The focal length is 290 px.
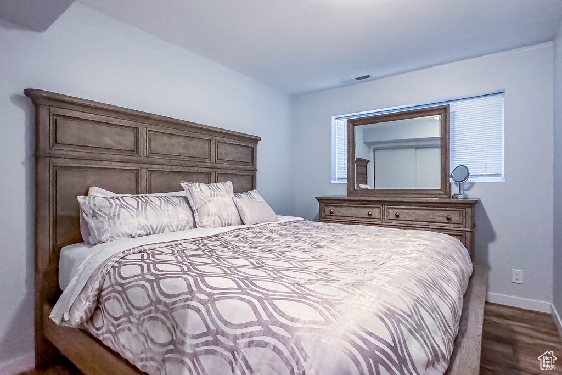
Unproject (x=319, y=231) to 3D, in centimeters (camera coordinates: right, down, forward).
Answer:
(28, 33, 217)

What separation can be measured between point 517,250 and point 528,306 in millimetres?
492

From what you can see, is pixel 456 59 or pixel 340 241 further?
pixel 456 59

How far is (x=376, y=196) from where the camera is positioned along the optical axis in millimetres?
3275

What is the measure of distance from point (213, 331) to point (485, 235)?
293cm

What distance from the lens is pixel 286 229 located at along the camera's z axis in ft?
7.60

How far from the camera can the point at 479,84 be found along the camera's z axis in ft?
9.37

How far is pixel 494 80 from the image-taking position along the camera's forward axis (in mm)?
2785

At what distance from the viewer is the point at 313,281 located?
1.02 metres

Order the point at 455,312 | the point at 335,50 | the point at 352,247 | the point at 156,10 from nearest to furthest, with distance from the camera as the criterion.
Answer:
the point at 455,312 < the point at 352,247 < the point at 156,10 < the point at 335,50

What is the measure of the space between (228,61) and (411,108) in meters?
2.05

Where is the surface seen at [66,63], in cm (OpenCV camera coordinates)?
(-145, -84, 199)

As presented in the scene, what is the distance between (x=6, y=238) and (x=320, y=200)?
2686 mm

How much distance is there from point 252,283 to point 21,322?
1.77m

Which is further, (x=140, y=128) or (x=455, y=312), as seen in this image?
(x=140, y=128)

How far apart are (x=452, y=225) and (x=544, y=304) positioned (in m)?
1.02

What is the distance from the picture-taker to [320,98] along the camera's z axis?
388cm

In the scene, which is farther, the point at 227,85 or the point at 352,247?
the point at 227,85

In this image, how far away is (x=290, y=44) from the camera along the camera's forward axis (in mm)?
2617

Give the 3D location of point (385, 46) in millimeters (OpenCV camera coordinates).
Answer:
(937, -1271, 2652)

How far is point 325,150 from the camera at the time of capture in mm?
3854

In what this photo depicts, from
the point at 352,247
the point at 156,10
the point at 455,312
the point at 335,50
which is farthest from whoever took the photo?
the point at 335,50

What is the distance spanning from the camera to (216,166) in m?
2.93
